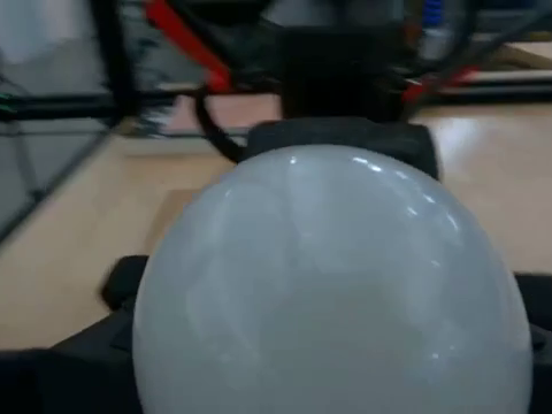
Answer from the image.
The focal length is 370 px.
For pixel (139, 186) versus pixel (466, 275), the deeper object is pixel (139, 186).
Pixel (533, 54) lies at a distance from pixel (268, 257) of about 94.9 cm.
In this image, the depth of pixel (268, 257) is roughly 6.5 cm.
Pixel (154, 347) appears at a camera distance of 6.2 cm.
